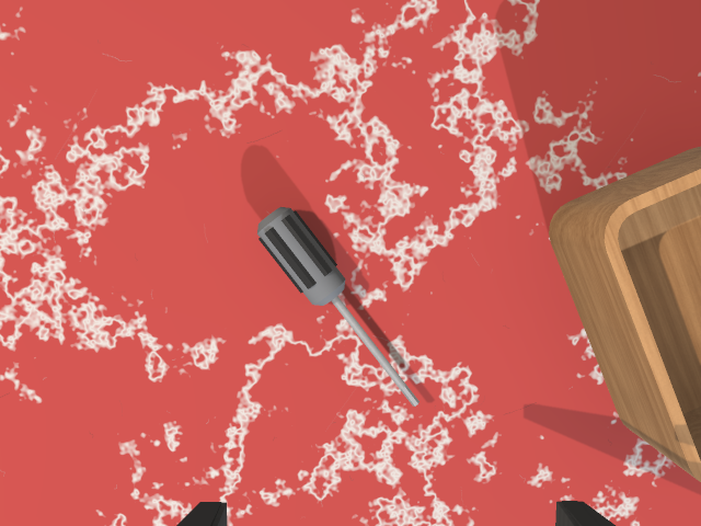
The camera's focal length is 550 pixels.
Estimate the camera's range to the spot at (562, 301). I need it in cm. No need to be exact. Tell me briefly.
Approximately 25 cm.
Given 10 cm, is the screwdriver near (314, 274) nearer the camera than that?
no
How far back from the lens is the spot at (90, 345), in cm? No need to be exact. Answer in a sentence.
I'd say 25 cm.
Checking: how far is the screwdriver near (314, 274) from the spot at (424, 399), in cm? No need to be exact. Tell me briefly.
Straight line: 8 cm.
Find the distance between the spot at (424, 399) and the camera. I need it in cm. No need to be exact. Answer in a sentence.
Its depth is about 25 cm.
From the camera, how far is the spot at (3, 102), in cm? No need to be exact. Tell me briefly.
Roughly 24 cm.
